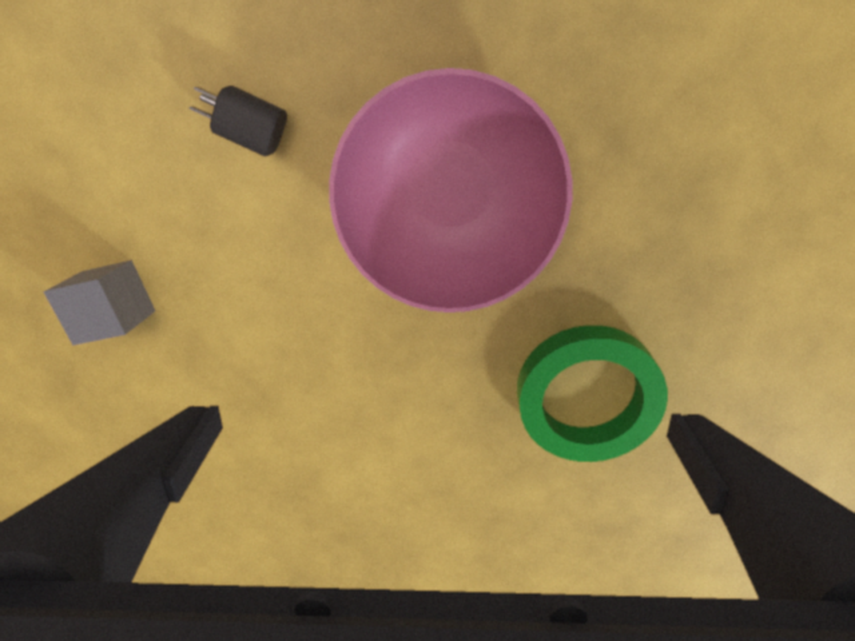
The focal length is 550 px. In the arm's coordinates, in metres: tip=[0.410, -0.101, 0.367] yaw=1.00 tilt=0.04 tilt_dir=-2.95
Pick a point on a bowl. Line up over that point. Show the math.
Bowl: pixel (450, 190)
Where the gripper would land: (456, 187)
Error right in the image ≈ -0.003 m
Error up in the image ≈ -0.002 m
Image right, in the arm's axes = (cos(yaw), sin(yaw)) = (cos(1.00), sin(1.00)) = (0.540, 0.841)
Image up, in the arm's axes = (-sin(yaw), cos(yaw)) = (-0.841, 0.540)
Move = error right × image right + error up × image up = -0.003 × (0.540, 0.841) + (-0.002) × (-0.841, 0.540) = (0.000, -0.004) m
Target = tip + move = (0.410, -0.101) + (0.000, -0.004) = (0.410, -0.105) m
Distance to move = √(0.000² + (-0.004)²) = 0.004 m
Lined up before the move (within 0.02 m)? 0.004 < 0.02, so yes
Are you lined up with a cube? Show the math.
Cube: pixel (100, 302)
Where the gripper would land: (456, 187)
Error right in the image ≈ -0.248 m
Error up in the image ≈ -0.077 m
Image right, in the arm's axes = (cos(yaw), sin(yaw)) = (cos(1.00), sin(1.00)) = (0.540, 0.841)
Image up, in the arm's axes = (-sin(yaw), cos(yaw)) = (-0.841, 0.540)
Move = error right × image right + error up × image up = -0.248 × (0.540, 0.841) + (-0.077) × (-0.841, 0.540) = (-0.069, -0.250) m
Target = tip + move = (0.410, -0.101) + (-0.069, -0.250) = (0.341, -0.351) m
Distance to move = √((-0.069)² + (-0.250)²) = 0.259 m
Lined up (within 0.02 m)? 0.259 ≥ 0.02, so no
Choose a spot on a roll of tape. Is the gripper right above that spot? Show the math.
Roll of tape: pixel (605, 433)
Where the gripper would land: (456, 187)
Error right in the image ≈ 0.126 m
Error up in the image ≈ -0.192 m
Image right, in the arm's axes = (cos(yaw), sin(yaw)) = (cos(1.00), sin(1.00)) = (0.540, 0.841)
Image up, in the arm's axes = (-sin(yaw), cos(yaw)) = (-0.841, 0.540)
Move = error right × image right + error up × image up = 0.126 × (0.540, 0.841) + (-0.192) × (-0.841, 0.540) = (0.230, 0.002) m
Target = tip + move = (0.410, -0.101) + (0.230, 0.002) = (0.640, -0.099) m
Distance to move = √(0.230² + 0.002²) = 0.230 m
Lined up (within 0.02 m)? 0.230 ≥ 0.02, so no
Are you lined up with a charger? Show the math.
Charger: pixel (245, 119)
Where the gripper would land: (456, 187)
Error right in the image ≈ -0.133 m
Error up in the image ≈ 0.044 m
Image right, in the arm's axes = (cos(yaw), sin(yaw)) = (cos(1.00), sin(1.00)) = (0.540, 0.841)
Image up, in the arm's axes = (-sin(yaw), cos(yaw)) = (-0.841, 0.540)
Move = error right × image right + error up × image up = -0.133 × (0.540, 0.841) + 0.044 × (-0.841, 0.540) = (-0.109, -0.088) m
Target = tip + move = (0.410, -0.101) + (-0.109, -0.088) = (0.301, -0.189) m
Distance to move = √((-0.109)² + (-0.088)²) = 0.140 m
Lined up (within 0.02 m)? 0.140 ≥ 0.02, so no
